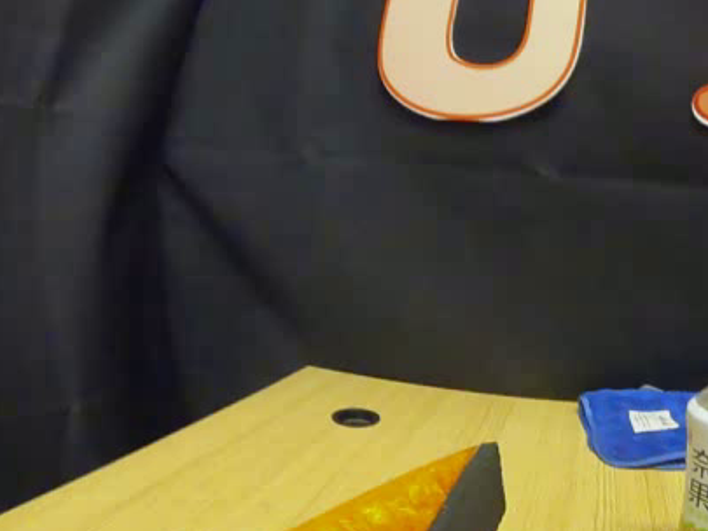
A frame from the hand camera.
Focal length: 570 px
the depth at the point at column 490, row 421 (cm)? Answer: 59.5
Measure the straight-line distance from the point at column 256, row 420 to the point at column 289, row 189. (Unit: cm) Answer: 32.9
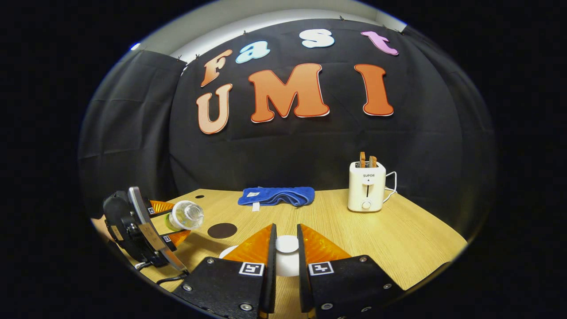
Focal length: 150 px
the depth at the point at column 168, row 142 (cm)? Answer: 78.0
Measure the straight-line distance from the point at column 208, row 122 to the point at column 234, row 211. (Unit: cm) Answer: 58.8
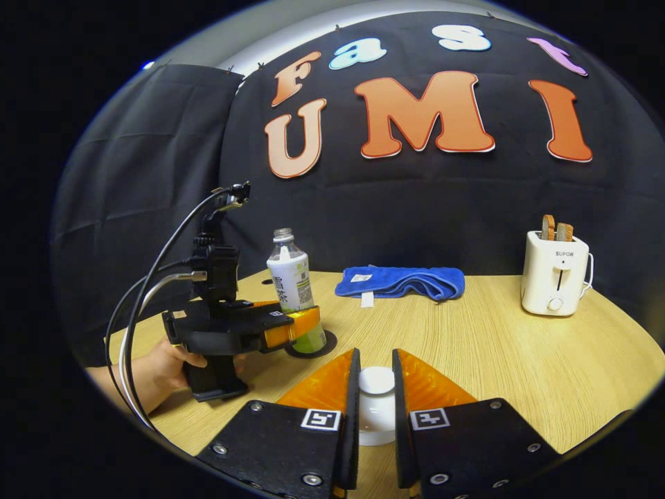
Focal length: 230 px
the depth at the point at column 426, row 244 (cm)? Answer: 56.9
Measure the straight-line distance from the point at column 448, row 287 to the point at column 426, row 412. (Unit: cm) Answer: 44.2
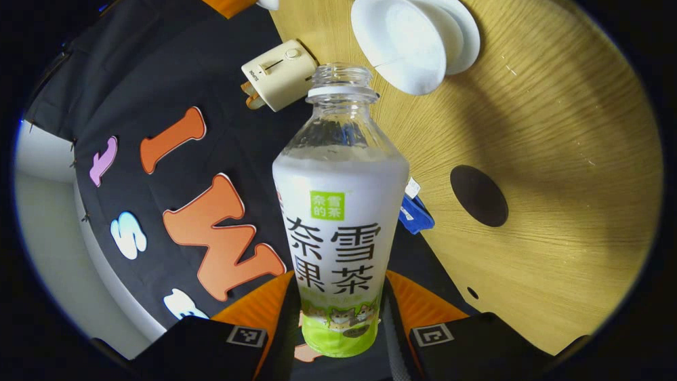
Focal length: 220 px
the depth at the point at column 337, row 287 (cm)? Answer: 8.7
Measure the straight-line distance from the point at column 270, row 269 to the point at column 499, row 173. (Unit: cm) Answer: 57.5
